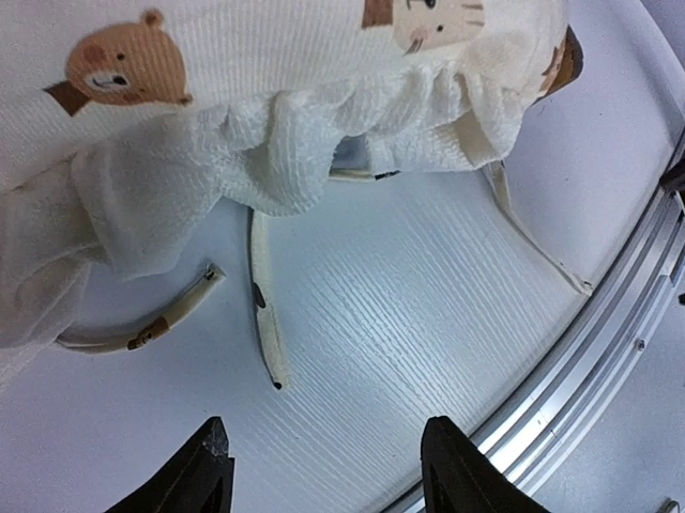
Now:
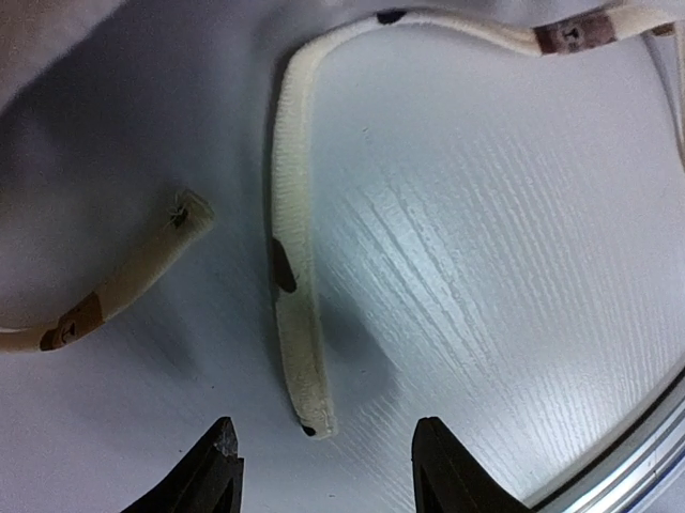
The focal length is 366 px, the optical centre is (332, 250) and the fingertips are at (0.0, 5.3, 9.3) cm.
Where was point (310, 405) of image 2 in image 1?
[277, 367]
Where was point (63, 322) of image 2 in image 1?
[141, 333]
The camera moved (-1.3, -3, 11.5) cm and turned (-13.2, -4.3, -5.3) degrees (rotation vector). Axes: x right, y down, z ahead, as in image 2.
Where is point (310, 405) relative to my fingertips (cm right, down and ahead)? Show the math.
Match in image 1: (277, 367)
Lens distortion: small
Corrected for the turn = (277, 367) rotated by (13.2, 4.3, 5.3) degrees = (300, 274)
Parallax in y = 274 - 405 = -131 px
Pixels from centre = 274 - 250 = 24 px
Depth = (focal length · move down - pixels from centre · move ahead) / parallax = (366 · (-3) - 24 · 11.5) / (-131) = (-1098 - 276) / (-131) = -1374 / (-131) = 10.5 cm
Right of the camera ≈ -0.7 cm
Down from the camera ≈ 4.7 cm
Offset = (right, down, depth) - fingertips = (-0.7, 4.7, 10.5) - (0.0, 5.3, 9.3) = (-0.7, -0.6, 1.2) cm
Between the fingers? maybe
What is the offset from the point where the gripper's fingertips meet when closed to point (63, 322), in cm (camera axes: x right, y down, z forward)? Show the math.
Match in image 1: (141, 333)
Lens distortion: too large to triangulate
Depth by eye ≈ 9.6 cm
Right of the camera ≈ -8.8 cm
Down from the camera ≈ 2.4 cm
Offset = (right, down, depth) - fingertips = (-8.8, 2.4, 9.6) - (0.0, 5.3, 9.3) = (-8.8, -2.9, 0.3) cm
Between the fingers? no
